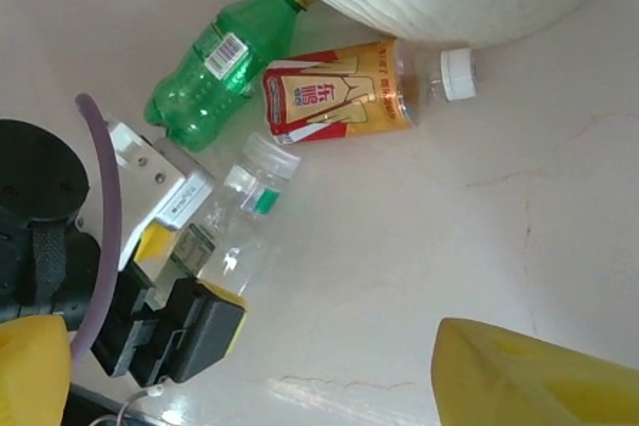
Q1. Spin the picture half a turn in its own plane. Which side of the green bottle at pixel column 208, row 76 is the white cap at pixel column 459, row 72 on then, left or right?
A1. left

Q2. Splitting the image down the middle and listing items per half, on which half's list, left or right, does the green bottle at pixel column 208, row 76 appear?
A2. left

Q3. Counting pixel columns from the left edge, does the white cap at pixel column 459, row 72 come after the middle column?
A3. yes

